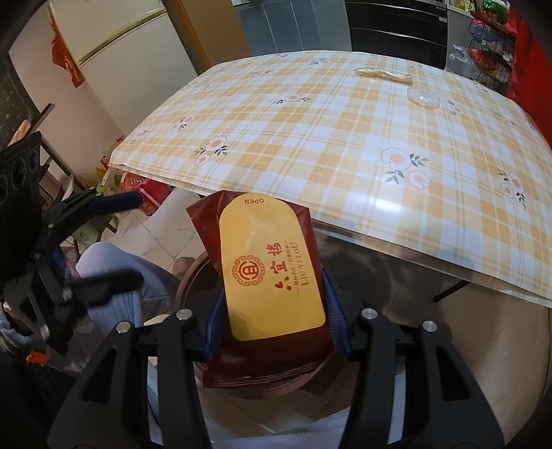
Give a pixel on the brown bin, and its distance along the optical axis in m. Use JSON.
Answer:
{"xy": [193, 273], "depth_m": 0.331}

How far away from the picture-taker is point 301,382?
209mm

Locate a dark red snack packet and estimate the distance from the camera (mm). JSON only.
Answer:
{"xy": [266, 287], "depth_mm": 95}

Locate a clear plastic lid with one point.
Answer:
(423, 97)

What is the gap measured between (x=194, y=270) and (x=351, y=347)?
317 millimetres

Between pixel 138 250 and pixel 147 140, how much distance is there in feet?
2.370

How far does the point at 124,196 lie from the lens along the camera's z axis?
0.521 feet

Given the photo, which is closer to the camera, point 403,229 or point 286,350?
point 286,350

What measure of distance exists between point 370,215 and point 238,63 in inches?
28.86

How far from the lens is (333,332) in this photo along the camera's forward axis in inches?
3.20

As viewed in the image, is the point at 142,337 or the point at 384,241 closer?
the point at 142,337

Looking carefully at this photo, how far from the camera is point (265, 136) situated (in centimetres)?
29.2

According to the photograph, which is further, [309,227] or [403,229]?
[403,229]

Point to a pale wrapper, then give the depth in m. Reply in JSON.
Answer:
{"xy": [385, 74], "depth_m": 0.318}

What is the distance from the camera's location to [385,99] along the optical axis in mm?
285

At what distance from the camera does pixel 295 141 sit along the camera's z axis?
27.0cm

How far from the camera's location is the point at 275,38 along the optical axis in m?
1.113

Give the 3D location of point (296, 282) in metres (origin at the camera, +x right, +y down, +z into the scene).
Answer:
(0.010, 0.029, 0.098)

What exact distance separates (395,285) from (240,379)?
2.108 ft

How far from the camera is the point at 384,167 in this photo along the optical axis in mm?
214

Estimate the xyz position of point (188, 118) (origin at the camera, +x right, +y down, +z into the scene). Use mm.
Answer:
(-200, -234, 413)
